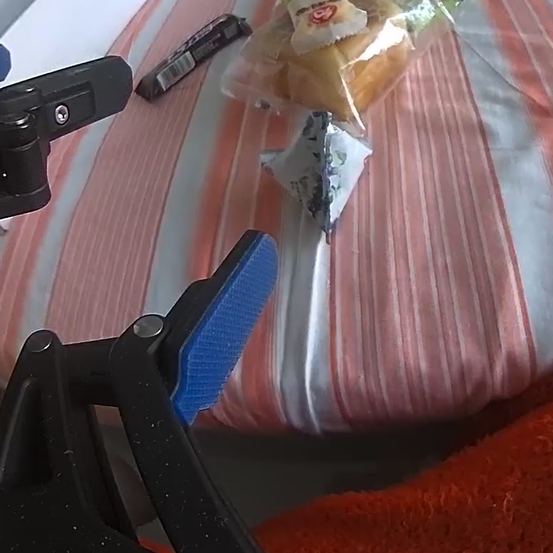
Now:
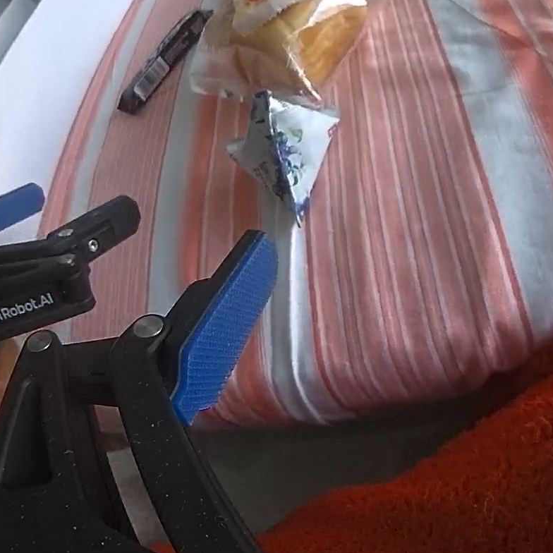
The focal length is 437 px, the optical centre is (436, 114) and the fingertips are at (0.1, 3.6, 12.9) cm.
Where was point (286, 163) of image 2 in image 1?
[326, 182]
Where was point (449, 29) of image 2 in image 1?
[482, 88]
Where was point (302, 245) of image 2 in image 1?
[327, 262]
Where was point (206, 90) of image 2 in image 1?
[235, 95]
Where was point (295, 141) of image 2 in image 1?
[338, 164]
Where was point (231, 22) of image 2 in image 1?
[287, 39]
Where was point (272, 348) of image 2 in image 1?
[284, 355]
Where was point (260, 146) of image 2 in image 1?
[305, 161]
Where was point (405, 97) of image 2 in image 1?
[437, 142]
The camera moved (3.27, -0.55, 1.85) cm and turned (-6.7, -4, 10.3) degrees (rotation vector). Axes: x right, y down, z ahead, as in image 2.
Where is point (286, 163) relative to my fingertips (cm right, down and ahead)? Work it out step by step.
In image 1: (326, 182)
Lens distortion: small
Without the rotation = (326, 182) rotated by (6.7, 4, -10.3) degrees = (368, 145)
Shift in x = 368 - 286 = 82 px
Pixels from centre = 368 - 436 = -68 px
Depth = (focal length · move right - pixels from centre · move ahead) / shift = (437 · 3.27 - (-68) · 1.85) / 82 = (1428.99 - (-125.8)) / 82 = 1554.79 / 82 = 19.0 cm
Right of the camera ≈ -6.9 cm
Down from the camera ≈ 2.3 cm
From the fingertips = (right, down, depth) - fingertips = (-6.9, 2.3, 19.0) - (0.1, 3.6, 12.9) = (-7.0, -1.3, 6.1) cm
Between the fingers? no
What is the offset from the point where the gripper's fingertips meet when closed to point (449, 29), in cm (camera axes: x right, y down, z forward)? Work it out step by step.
In image 1: (482, 88)
Lens distortion: small
Without the rotation = (482, 88) rotated by (6.7, 4, -10.3) degrees = (504, 25)
Shift in x = 504 - 449 = 55 px
Pixels from centre = 504 - 436 = 68 px
Depth = (focal length · move right - pixels from centre · move ahead) / shift = (437 · 3.27 - 68 · 1.85) / 55 = (1428.99 - 125.8) / 55 = 1303.19 / 55 = 23.7 cm
Right of the camera = (x - centre x) · depth / focal length = (449 - 436) · 23.7 / 437 = 0.7 cm
Down from the camera = (y - centre y) · depth / focal length = (29 - 114) · 23.7 / 437 = -4.6 cm
From the fingertips = (right, down, depth) - fingertips = (0.7, -4.6, 23.7) - (0.1, 3.6, 12.9) = (0.6, -8.2, 10.8) cm
Between the fingers? no
